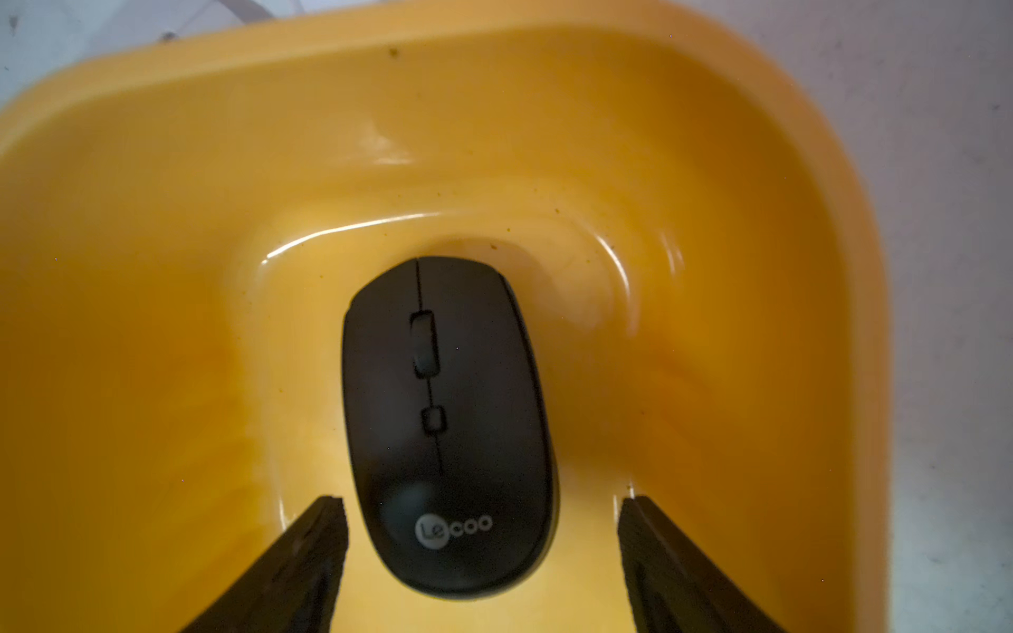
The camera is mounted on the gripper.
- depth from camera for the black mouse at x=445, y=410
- 9.1 centimetres
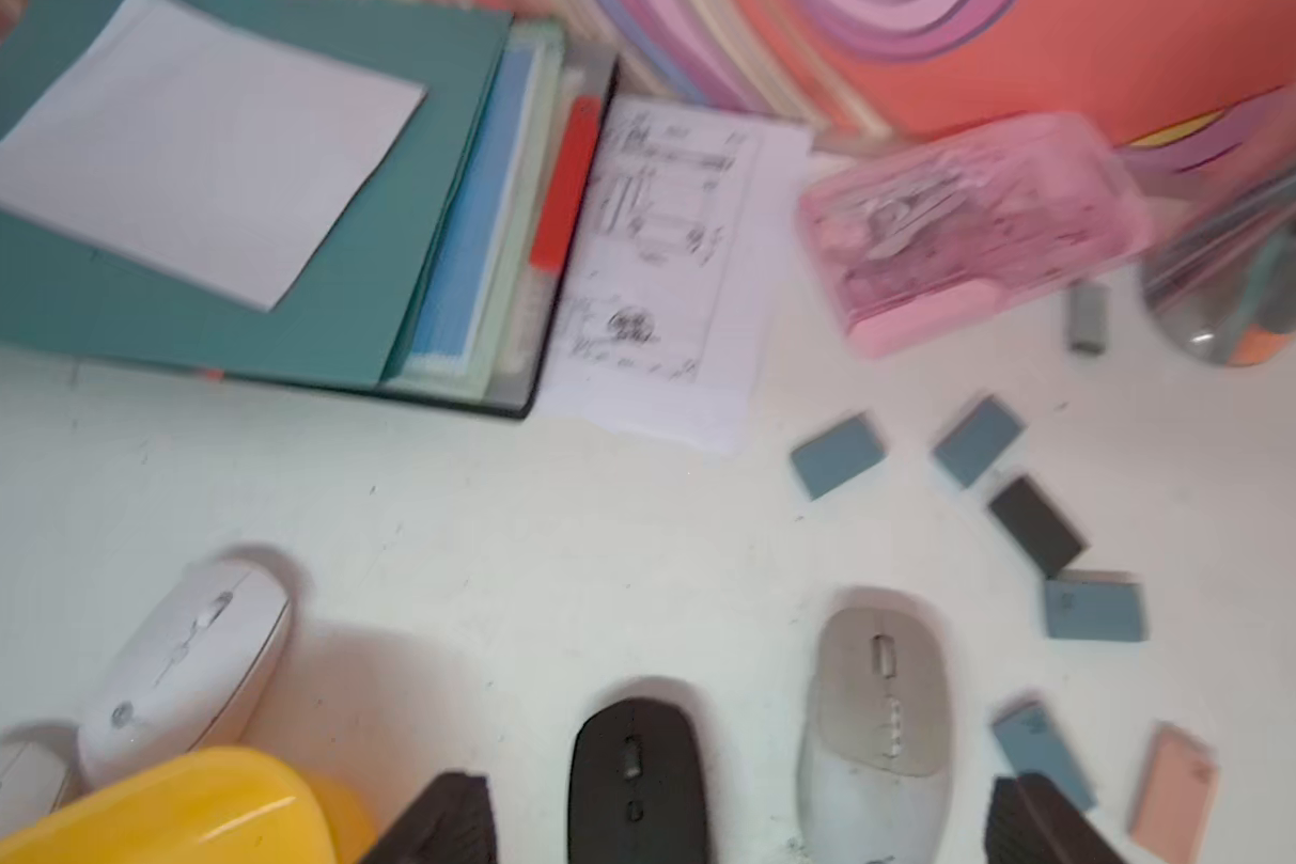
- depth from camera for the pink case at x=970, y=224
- 42.8 centimetres
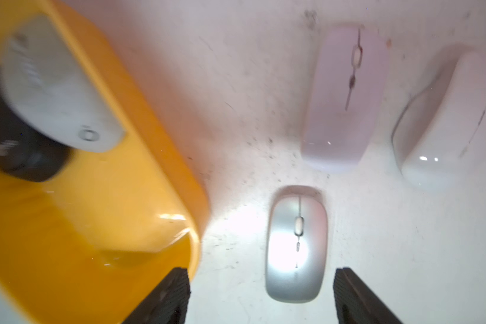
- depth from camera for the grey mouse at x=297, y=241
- 19.6 centimetres
